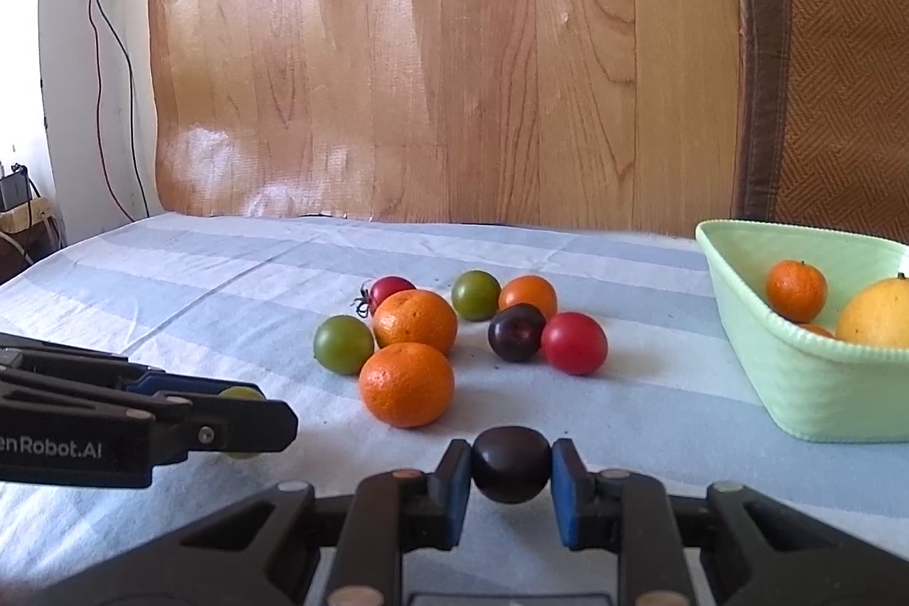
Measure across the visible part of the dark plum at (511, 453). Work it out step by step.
True size: about 2.2 cm
Opposite edges: (511, 425), (511, 504)
Apparent size = 504 - 425 = 79 px
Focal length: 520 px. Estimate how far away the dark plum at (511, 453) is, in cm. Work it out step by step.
Distance = focal length * true size / apparent size = 520 * 2.2 / 79 = 14.5 cm
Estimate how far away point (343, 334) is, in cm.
23.7
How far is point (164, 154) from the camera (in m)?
0.625
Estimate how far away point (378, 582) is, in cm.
6.0
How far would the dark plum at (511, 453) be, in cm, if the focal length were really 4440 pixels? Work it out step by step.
Distance = focal length * true size / apparent size = 4440 * 2.2 / 79 = 123.6 cm
